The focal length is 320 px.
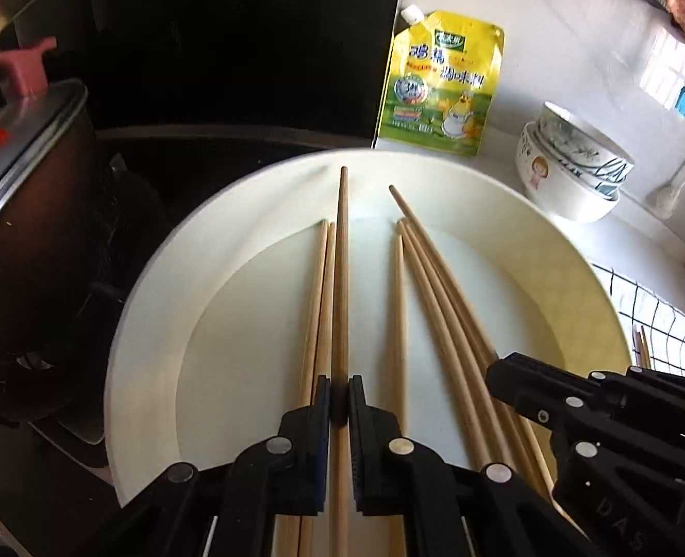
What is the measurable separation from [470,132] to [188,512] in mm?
400

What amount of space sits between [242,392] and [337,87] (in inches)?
11.16

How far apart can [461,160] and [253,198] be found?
0.273 m

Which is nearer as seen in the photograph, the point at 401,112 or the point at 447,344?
the point at 447,344

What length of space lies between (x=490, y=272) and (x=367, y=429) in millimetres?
178

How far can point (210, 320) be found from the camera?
179 millimetres

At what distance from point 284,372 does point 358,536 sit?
0.099m

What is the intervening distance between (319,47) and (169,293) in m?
0.253

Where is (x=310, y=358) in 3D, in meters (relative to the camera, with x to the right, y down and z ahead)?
(-0.018, 0.044, 0.169)

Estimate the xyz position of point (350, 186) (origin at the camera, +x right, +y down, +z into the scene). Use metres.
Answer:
(0.005, -0.062, 0.207)

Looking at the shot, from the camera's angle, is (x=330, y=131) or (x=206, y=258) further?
(x=330, y=131)

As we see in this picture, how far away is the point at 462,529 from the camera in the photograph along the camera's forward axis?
44mm

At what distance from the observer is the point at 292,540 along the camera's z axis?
0.114m

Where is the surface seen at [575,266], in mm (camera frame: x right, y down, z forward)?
(158, -12, 172)

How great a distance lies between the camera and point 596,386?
0.092 metres

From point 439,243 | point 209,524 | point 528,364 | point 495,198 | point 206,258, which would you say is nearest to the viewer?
point 209,524

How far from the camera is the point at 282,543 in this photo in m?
0.114

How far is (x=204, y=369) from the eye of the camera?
0.534ft

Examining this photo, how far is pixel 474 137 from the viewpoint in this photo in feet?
1.078

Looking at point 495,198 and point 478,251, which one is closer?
point 495,198

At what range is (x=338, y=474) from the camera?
101 mm

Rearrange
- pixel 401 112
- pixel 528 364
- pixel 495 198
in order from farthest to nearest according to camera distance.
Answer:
pixel 401 112
pixel 495 198
pixel 528 364

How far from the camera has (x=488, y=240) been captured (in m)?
0.219
